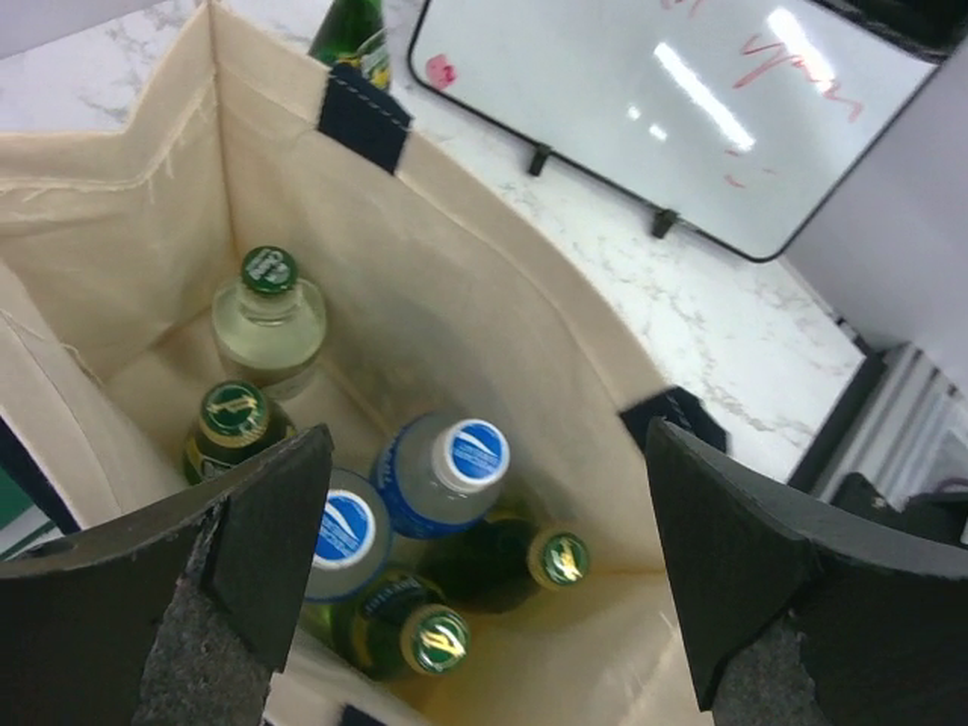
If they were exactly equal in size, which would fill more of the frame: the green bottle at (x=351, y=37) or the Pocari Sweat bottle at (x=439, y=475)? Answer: the Pocari Sweat bottle
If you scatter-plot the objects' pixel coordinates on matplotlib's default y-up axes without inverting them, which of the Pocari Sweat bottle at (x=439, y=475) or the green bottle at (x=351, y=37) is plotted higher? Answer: the Pocari Sweat bottle
